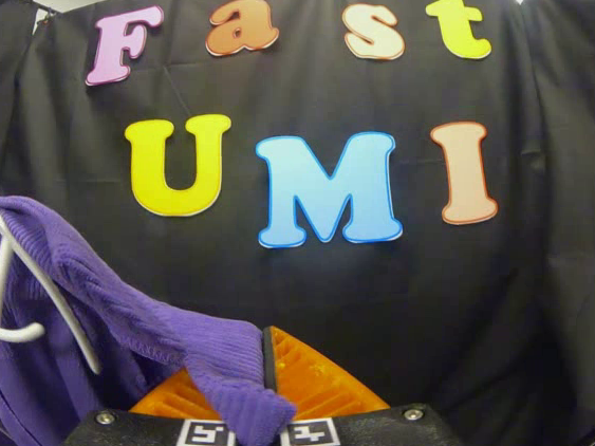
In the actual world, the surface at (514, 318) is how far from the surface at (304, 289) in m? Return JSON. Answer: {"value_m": 0.714}
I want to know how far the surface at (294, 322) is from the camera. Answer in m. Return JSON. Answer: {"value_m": 0.988}
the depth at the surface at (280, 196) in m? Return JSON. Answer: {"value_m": 0.975}
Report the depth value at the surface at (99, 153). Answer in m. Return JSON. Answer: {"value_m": 1.002}
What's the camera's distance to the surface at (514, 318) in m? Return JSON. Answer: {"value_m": 0.923}
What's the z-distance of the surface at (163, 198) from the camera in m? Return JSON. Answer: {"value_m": 1.003}
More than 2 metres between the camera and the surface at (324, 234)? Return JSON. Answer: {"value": false}
